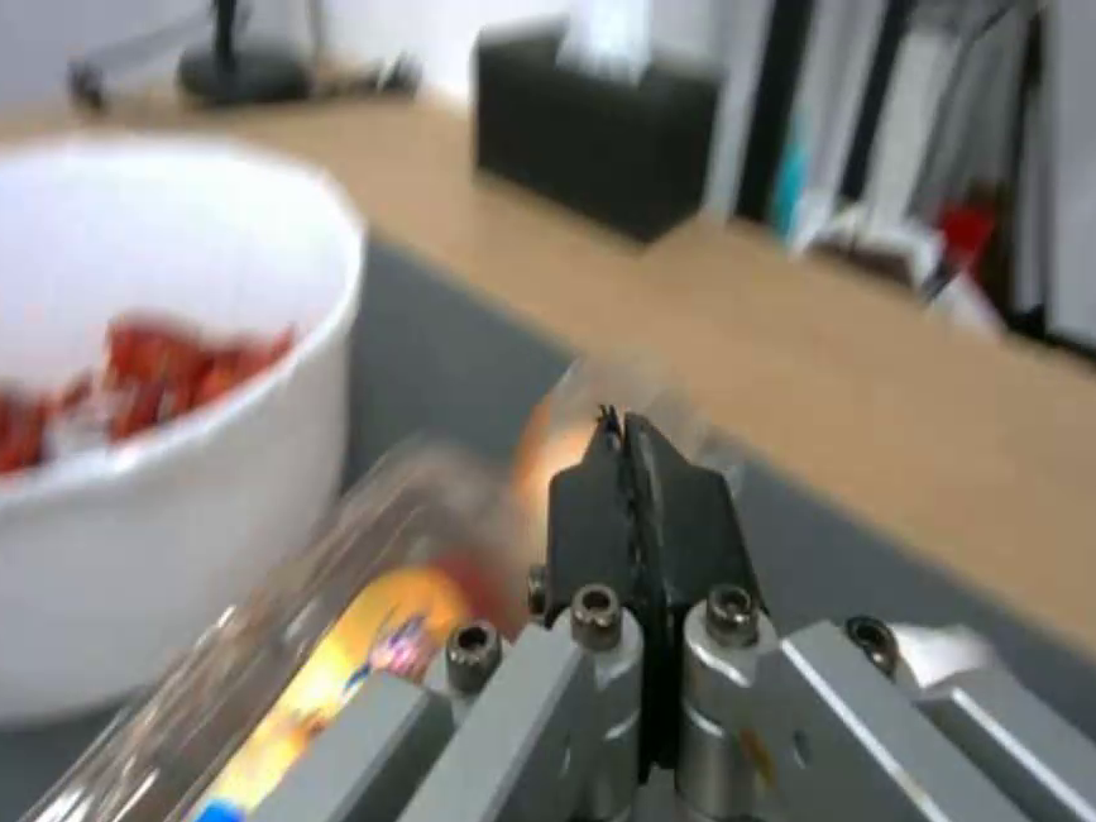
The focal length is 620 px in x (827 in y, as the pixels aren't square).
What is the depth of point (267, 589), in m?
0.255
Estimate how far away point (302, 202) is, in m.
0.306
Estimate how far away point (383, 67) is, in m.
0.804
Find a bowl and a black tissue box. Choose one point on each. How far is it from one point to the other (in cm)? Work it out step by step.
Bowl: at (140, 419), depth ≈ 28.6 cm
Black tissue box: at (584, 134), depth ≈ 55.0 cm
Offset in the image plane ≈ 29.3 cm
Depth offset = 55.0 - 28.6 = 26.4 cm
Straight-line distance = √(offset in the image plane² + depth offset²) = √(29.3² + 26.4²) = 39.4 cm
